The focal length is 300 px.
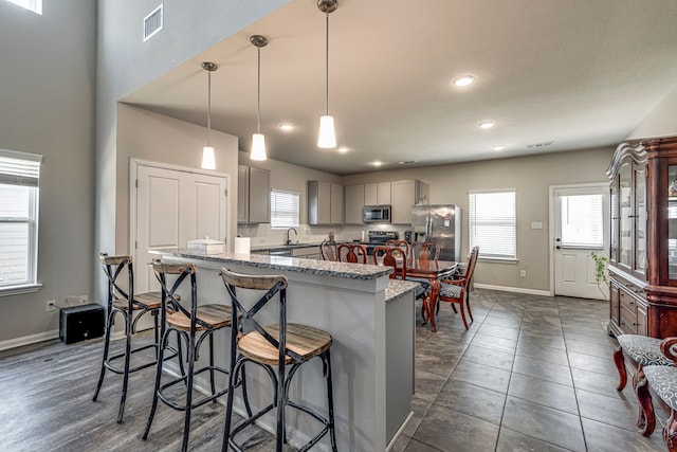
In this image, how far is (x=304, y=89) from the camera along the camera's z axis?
2885 millimetres

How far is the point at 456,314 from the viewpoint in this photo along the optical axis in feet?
14.1

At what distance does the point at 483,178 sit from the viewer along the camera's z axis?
19.8ft

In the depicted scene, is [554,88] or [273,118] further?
[273,118]

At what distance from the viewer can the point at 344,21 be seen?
1926 millimetres

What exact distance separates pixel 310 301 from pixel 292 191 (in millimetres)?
4853

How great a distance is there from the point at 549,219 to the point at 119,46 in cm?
687

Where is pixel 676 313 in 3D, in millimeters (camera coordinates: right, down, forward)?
(2487, 646, 2211)

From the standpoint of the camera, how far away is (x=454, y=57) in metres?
2.32

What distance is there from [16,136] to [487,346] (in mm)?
5355

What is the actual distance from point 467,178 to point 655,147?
3867mm

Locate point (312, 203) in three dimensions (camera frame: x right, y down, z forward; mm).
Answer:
(-573, -491, 6648)

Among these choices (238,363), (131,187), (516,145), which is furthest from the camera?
(516,145)

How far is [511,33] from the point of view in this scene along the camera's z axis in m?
2.02

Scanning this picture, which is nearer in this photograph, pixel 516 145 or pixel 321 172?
pixel 516 145

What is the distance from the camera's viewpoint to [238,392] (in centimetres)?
209

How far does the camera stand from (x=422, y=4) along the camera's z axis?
176 centimetres

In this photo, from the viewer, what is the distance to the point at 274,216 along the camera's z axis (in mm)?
5992

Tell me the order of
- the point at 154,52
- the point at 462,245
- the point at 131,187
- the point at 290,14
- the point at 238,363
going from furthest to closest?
1. the point at 462,245
2. the point at 131,187
3. the point at 154,52
4. the point at 290,14
5. the point at 238,363

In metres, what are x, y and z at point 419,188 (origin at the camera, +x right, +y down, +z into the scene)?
(1.73, -0.79, 6.42)

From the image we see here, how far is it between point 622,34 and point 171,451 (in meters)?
3.87

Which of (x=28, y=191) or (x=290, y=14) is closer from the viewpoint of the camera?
(x=290, y=14)

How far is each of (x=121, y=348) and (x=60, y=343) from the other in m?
0.75
